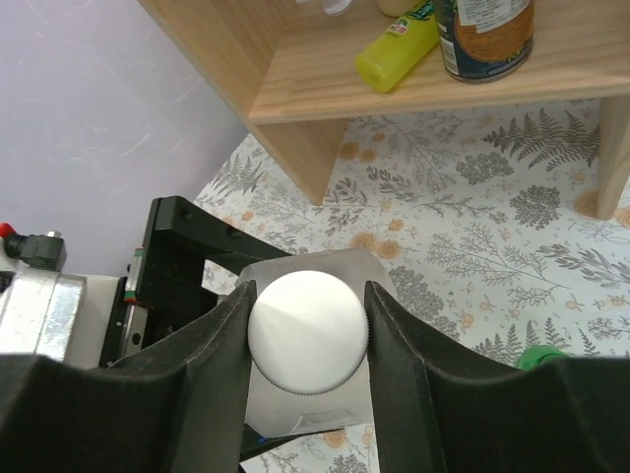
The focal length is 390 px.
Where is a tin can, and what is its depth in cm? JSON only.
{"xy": [486, 36], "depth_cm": 29.4}
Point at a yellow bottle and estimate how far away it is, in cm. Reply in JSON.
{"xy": [411, 36], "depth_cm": 35.3}
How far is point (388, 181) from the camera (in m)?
0.596
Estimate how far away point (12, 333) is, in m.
0.136
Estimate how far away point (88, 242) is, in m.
0.703
